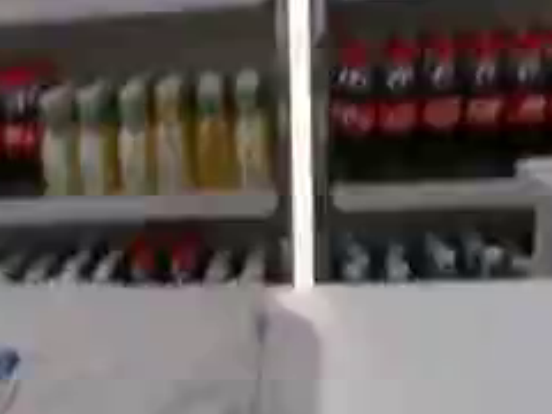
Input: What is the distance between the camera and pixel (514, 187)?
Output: around 1338 millimeters
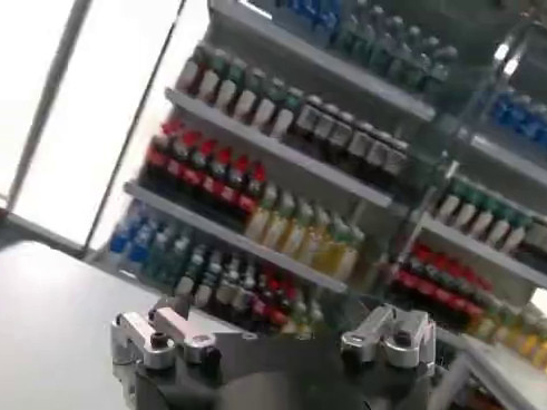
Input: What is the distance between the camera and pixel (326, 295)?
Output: around 1516 millimeters
